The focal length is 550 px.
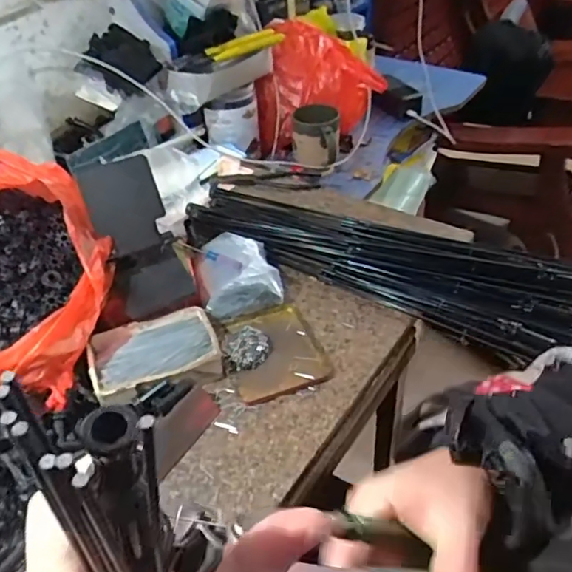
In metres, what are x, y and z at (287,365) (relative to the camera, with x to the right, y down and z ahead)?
(0.002, 0.085, 0.591)

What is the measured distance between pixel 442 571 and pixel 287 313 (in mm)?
410

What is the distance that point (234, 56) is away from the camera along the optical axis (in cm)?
91.3

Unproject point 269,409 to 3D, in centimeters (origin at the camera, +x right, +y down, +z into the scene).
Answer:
(-1.7, 12.4, 55.6)

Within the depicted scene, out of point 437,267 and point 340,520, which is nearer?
point 340,520

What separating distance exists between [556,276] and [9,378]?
57.3 cm

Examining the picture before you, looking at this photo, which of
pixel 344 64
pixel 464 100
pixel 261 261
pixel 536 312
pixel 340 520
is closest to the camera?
pixel 340 520

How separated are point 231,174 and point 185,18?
31.0 cm

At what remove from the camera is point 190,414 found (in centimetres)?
54.1

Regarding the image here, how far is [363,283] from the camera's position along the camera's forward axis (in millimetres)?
671

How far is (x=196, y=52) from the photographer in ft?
2.993

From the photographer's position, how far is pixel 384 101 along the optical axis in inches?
44.63

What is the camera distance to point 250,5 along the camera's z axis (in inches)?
39.30

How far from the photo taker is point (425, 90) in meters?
1.212

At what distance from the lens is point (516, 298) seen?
60.8cm

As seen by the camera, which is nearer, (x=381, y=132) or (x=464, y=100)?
(x=381, y=132)

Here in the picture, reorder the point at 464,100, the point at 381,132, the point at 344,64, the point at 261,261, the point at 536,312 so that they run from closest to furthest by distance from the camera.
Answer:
the point at 536,312, the point at 261,261, the point at 344,64, the point at 381,132, the point at 464,100

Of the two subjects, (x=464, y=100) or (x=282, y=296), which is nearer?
(x=282, y=296)

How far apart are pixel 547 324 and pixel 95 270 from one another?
1.582ft

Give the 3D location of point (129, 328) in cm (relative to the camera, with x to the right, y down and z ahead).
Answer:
(-17.2, 4.7, 60.7)

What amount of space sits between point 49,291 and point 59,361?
3.31 inches

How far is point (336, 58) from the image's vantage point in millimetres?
992

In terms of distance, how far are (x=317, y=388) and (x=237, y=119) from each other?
0.559 m
